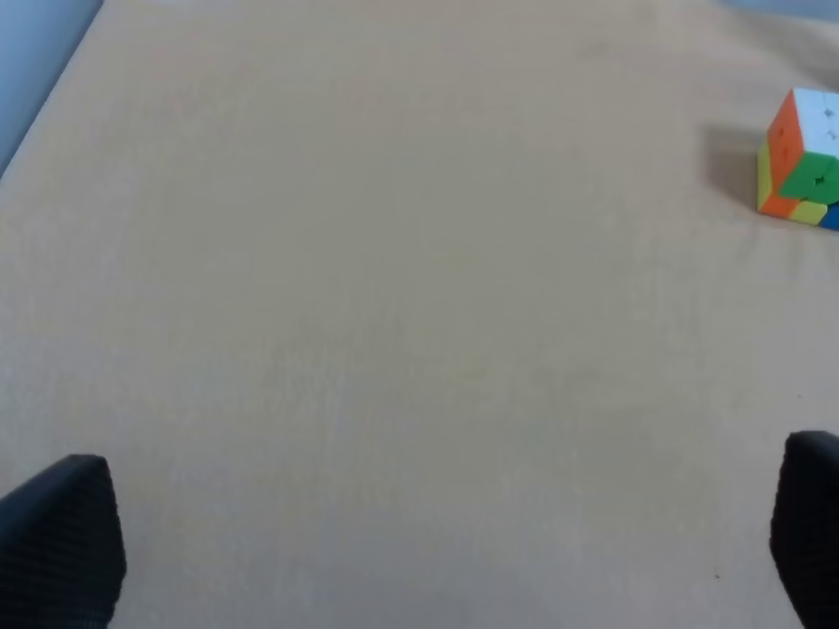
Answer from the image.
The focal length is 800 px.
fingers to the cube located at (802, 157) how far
40 cm
